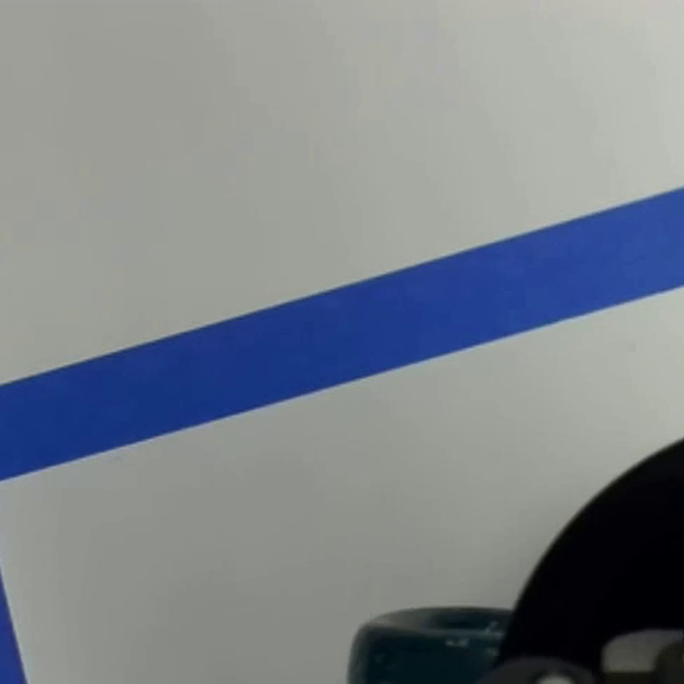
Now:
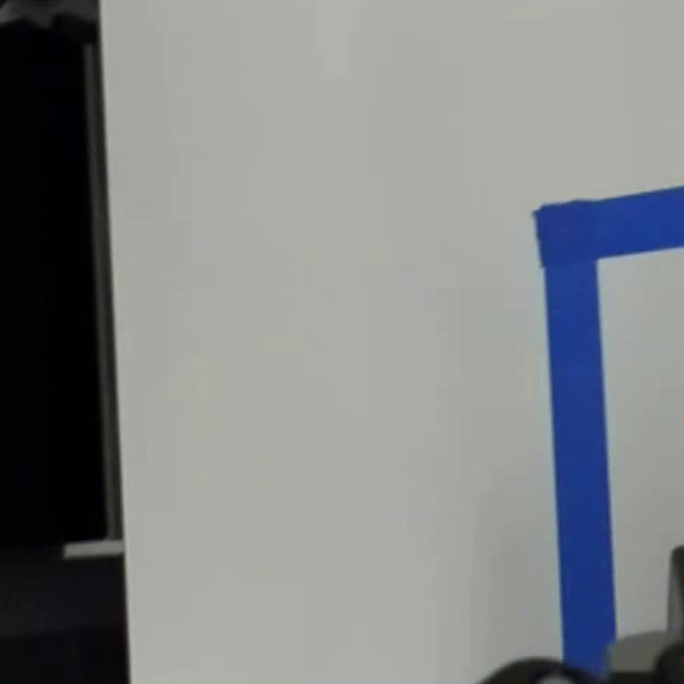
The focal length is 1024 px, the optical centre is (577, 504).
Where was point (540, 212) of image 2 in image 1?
out of view
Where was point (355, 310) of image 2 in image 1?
out of view
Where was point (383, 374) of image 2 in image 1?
out of view
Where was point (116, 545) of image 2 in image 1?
out of view
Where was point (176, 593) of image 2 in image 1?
out of view
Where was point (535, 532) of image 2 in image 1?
out of view
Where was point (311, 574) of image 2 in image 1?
out of view
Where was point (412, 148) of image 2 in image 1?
out of view
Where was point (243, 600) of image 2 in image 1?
out of view
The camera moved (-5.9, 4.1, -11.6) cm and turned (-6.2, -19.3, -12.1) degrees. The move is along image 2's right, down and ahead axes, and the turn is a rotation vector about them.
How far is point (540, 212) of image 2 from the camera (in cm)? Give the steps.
Match in image 1: out of view, so can't triangulate
Estimated depth ≈ 41.3 cm
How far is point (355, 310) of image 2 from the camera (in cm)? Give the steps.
Match in image 1: out of view, so can't triangulate
Estimated depth ≈ 44.7 cm
